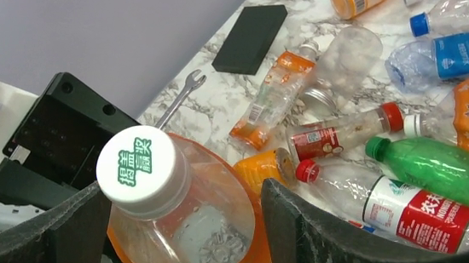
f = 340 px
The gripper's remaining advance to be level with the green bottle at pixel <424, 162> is 13.9 cm.
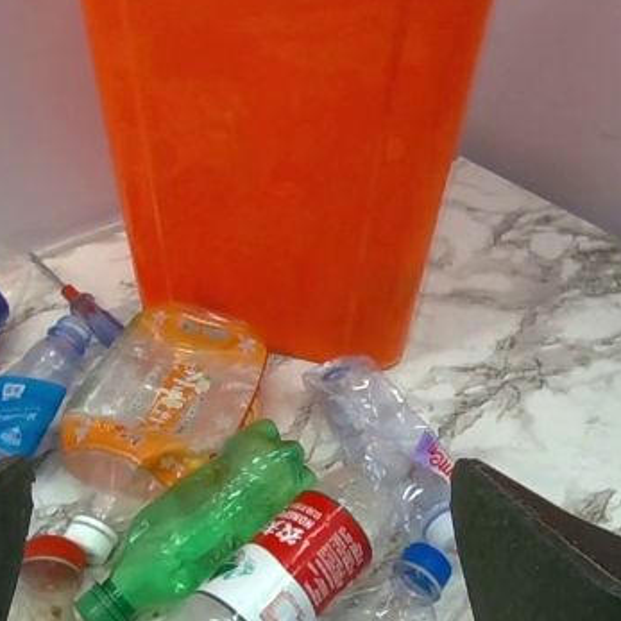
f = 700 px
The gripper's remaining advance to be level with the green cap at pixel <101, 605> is 7.6 cm.
